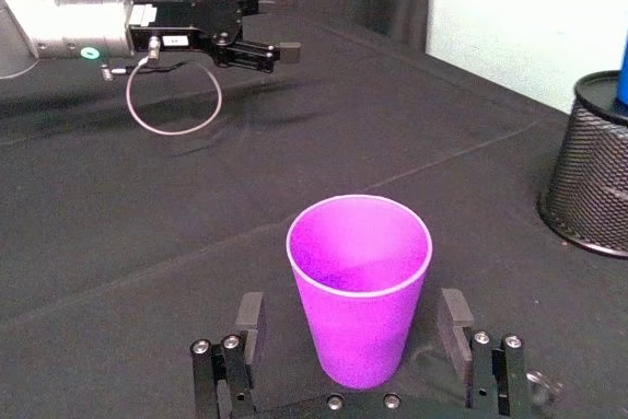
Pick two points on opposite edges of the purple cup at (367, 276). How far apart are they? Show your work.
True size ≈ 9.2 cm
Edge pixels: (344, 196), (396, 370)
Size in the image = √((396 - 344)² + (370 - 196)²) = 182 px
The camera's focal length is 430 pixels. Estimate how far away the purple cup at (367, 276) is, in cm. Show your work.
Distance from the camera = focal length × true size / size in the image = 430 × 9.2 / 182 = 21.7 cm
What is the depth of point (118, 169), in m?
0.40
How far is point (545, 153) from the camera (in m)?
0.39
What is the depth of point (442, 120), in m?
0.45
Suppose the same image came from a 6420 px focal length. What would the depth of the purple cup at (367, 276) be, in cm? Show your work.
Distance from the camera = focal length × true size / size in the image = 6420 × 9.2 / 182 = 324.5 cm
